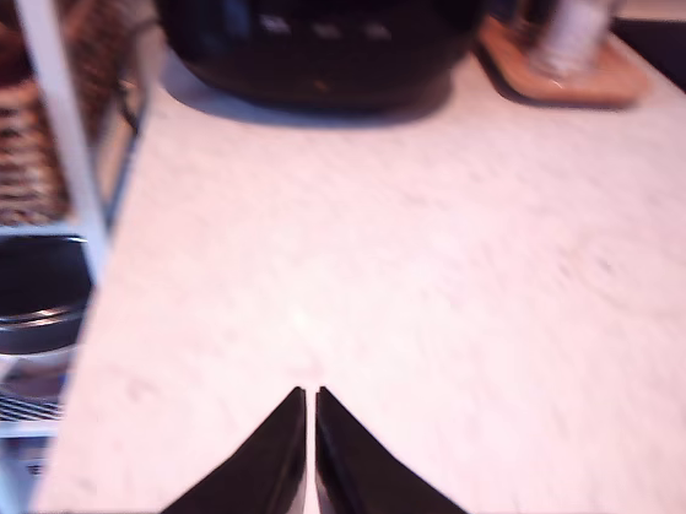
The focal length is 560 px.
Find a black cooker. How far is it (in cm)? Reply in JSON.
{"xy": [319, 47], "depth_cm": 34.6}
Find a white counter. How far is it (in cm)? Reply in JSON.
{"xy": [392, 297], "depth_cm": 28.2}
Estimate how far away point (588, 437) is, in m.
0.228
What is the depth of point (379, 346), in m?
0.258
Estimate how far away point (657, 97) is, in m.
0.472
